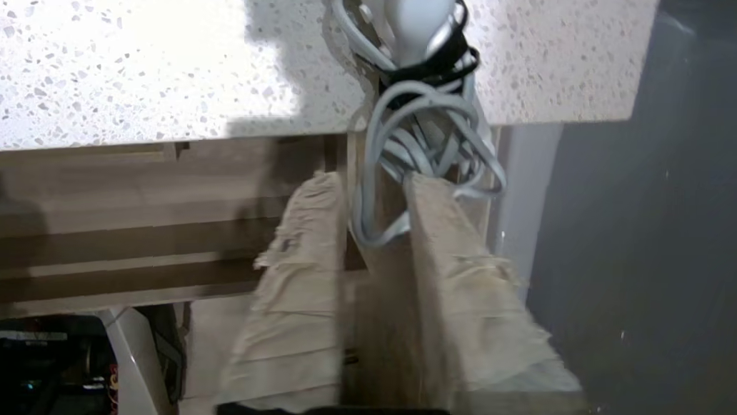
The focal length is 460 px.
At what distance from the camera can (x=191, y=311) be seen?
118.3cm

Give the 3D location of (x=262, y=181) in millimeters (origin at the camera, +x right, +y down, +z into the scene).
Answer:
(-197, -49, 844)

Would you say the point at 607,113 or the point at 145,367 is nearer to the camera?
the point at 607,113

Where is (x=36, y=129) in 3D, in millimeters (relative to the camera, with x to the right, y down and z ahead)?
(-171, -40, 226)

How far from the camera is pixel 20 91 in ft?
0.72

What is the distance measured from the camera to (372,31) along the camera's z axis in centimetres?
23.0

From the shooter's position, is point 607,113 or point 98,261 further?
point 98,261

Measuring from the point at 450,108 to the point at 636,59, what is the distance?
162 mm

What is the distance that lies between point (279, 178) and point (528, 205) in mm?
444

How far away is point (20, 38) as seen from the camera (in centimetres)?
21.1

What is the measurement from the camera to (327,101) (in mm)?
260

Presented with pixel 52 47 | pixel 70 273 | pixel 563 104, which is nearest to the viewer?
pixel 52 47

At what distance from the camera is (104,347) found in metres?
0.93

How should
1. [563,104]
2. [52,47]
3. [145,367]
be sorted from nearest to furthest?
[52,47], [563,104], [145,367]

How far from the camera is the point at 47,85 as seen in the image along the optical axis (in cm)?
22.0

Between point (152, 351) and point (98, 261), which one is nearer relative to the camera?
point (98, 261)

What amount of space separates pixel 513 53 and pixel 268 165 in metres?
0.62

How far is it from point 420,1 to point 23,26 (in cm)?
18.7

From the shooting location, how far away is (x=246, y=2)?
23.2 cm

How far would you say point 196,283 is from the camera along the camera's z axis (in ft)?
2.36

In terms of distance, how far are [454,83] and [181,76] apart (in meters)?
0.14

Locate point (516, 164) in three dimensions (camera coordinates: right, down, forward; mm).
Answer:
(181, -53, 583)

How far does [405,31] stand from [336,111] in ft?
0.23
